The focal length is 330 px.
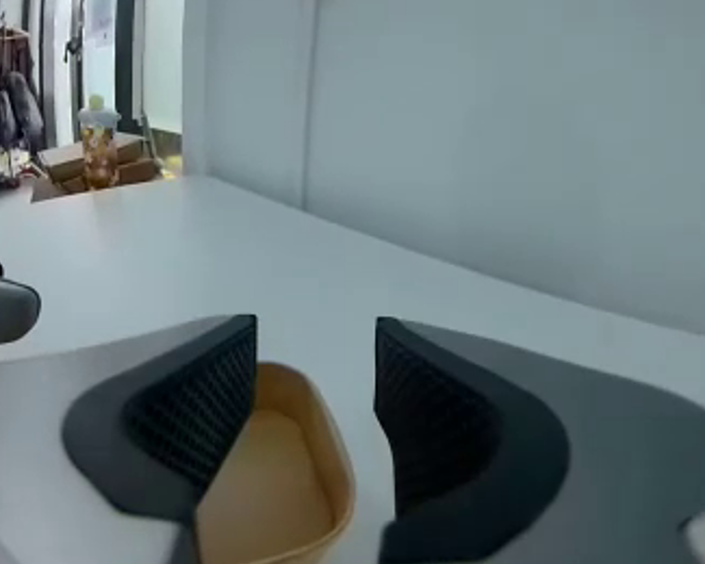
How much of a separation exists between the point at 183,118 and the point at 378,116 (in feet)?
1.689

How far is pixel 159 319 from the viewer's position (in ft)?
1.007

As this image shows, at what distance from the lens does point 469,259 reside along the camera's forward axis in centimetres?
52.7

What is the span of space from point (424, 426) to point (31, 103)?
3302 millimetres

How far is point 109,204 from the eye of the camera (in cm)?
50.7

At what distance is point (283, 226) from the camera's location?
0.525 metres

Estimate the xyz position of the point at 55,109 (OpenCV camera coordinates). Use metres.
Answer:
(-2.524, -1.233, 1.834)

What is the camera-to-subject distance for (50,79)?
5.563 ft

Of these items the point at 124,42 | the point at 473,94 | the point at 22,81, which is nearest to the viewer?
the point at 473,94

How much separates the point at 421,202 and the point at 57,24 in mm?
3252

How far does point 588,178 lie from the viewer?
397 millimetres

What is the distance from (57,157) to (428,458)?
96.7 centimetres

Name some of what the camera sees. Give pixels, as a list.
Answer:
- container (278, 489)

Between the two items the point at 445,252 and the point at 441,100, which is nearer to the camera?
the point at 441,100

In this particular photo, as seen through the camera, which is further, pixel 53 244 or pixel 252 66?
pixel 252 66

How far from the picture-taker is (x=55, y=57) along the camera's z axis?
1.616 meters

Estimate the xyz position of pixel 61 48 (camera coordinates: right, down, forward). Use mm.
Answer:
(-2302, -1610, 1509)

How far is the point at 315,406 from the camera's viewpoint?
199 mm
